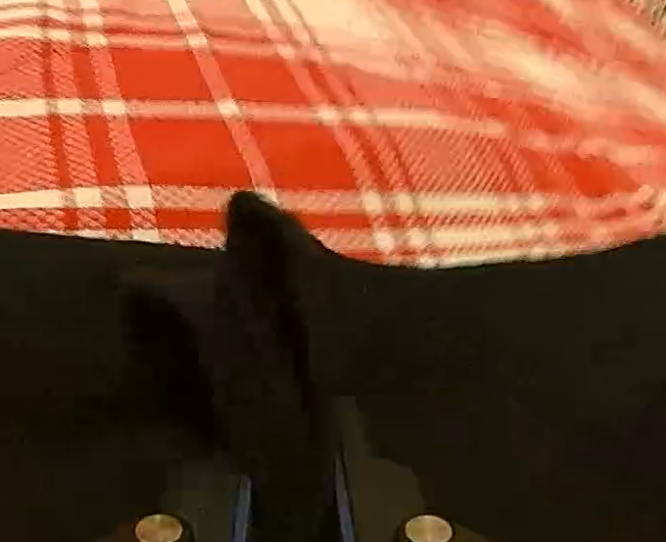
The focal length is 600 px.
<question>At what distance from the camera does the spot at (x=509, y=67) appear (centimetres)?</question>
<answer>approx. 34 cm</answer>
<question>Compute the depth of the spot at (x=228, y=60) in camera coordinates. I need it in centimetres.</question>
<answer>approx. 22 cm</answer>
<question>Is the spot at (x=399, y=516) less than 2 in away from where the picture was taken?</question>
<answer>no</answer>
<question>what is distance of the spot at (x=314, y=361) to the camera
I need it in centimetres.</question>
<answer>approx. 13 cm</answer>
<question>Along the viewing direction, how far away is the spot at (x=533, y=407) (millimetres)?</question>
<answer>approx. 164 mm</answer>
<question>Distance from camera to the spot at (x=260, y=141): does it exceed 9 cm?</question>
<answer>yes</answer>
